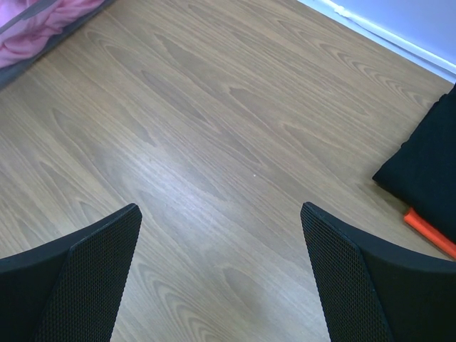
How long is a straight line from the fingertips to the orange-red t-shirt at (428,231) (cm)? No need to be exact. 31 cm.
